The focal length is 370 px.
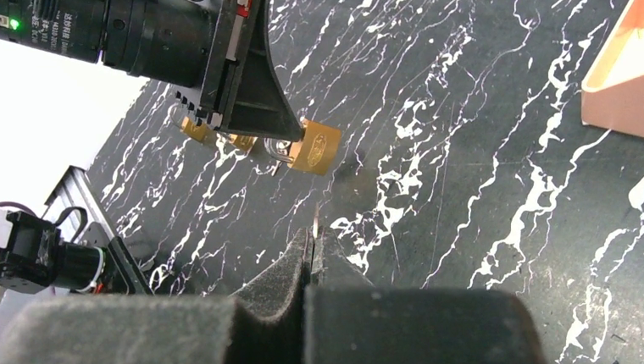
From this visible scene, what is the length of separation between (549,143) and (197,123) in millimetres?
260

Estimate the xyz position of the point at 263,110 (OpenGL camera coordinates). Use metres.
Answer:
(-0.046, 0.056, -0.294)

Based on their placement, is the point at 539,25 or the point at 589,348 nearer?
the point at 589,348

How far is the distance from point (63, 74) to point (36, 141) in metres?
0.138

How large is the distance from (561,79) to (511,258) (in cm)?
14.9

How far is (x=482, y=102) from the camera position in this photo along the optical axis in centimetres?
31.3

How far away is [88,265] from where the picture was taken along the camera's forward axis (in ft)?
1.699

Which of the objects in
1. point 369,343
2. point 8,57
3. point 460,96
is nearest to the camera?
point 369,343

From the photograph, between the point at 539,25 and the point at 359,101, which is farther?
the point at 359,101

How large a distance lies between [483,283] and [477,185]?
0.076 meters

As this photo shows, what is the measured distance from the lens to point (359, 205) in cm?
34.3

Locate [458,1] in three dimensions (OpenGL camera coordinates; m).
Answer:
(0.138, 0.184, -0.371)

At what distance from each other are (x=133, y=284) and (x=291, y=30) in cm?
40.7

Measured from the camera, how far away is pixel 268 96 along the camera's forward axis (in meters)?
0.291

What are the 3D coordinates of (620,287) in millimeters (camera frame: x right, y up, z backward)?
(183, -65, -215)

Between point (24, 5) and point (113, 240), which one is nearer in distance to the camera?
point (24, 5)

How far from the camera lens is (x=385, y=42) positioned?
0.406m

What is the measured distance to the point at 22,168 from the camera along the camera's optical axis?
2.303ft

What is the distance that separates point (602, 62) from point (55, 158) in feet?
2.827

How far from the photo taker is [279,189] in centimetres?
41.0

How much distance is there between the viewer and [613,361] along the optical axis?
203 millimetres

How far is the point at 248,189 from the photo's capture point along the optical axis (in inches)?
17.23

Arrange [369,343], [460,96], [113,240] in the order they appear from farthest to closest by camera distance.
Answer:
[113,240]
[460,96]
[369,343]
